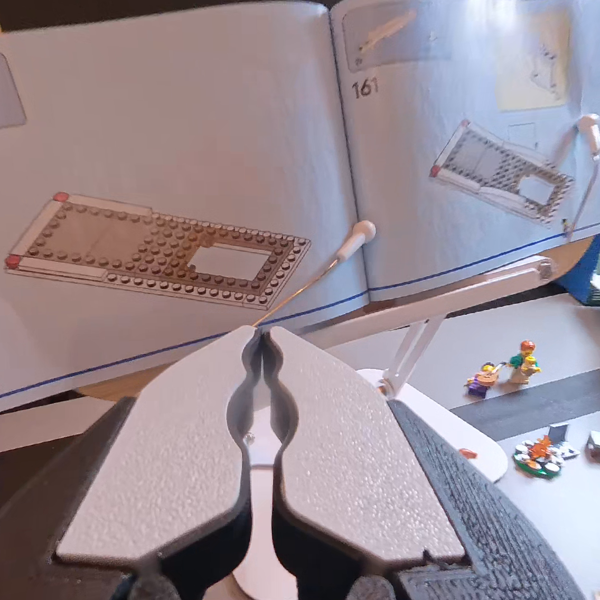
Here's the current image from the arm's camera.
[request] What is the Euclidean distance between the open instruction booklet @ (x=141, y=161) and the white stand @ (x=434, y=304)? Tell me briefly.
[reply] It comes to 0.151 metres.
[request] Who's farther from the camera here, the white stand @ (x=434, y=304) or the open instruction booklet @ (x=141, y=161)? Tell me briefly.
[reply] The white stand.
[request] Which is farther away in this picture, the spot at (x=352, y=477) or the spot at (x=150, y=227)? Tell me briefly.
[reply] My answer is the spot at (x=150, y=227).
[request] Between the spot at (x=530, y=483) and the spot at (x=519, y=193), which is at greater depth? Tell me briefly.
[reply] Looks like the spot at (x=530, y=483).
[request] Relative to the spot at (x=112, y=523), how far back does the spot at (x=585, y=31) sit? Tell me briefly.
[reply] That's about 0.209 metres.
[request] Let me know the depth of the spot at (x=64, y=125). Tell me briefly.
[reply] Its depth is about 0.160 metres.
